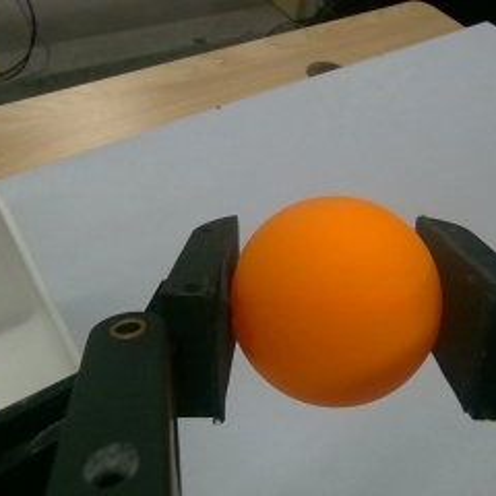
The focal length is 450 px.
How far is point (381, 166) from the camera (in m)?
0.36
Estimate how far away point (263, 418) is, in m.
0.23
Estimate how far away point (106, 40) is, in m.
1.54
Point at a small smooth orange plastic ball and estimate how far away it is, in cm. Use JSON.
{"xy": [337, 296], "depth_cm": 7.8}
